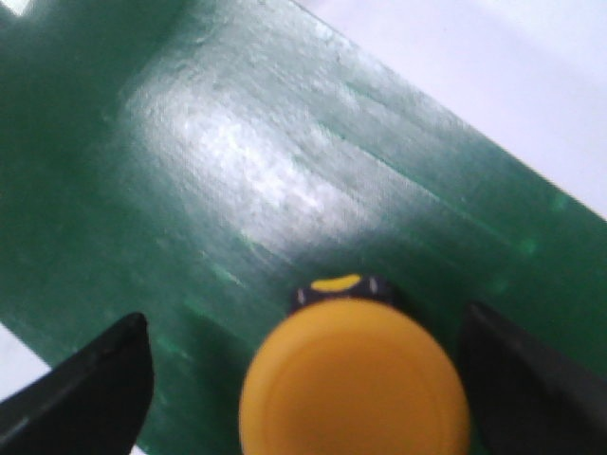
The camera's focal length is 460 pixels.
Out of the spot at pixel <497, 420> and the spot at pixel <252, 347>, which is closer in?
The closer one is the spot at pixel <497, 420>.
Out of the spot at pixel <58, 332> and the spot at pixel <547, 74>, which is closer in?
The closer one is the spot at pixel <58, 332>.
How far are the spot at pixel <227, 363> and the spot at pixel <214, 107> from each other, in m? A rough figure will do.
roughly 0.09 meters
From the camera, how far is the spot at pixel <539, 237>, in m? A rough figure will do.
Close to 0.15 meters.
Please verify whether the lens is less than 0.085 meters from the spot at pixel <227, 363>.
Nope.
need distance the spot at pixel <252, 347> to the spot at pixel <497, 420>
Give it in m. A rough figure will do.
~0.08 meters
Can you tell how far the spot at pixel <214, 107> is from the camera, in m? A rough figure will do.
I'd say 0.16 meters.
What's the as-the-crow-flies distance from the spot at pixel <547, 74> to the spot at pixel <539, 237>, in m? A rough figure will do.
They're about 0.11 meters apart.
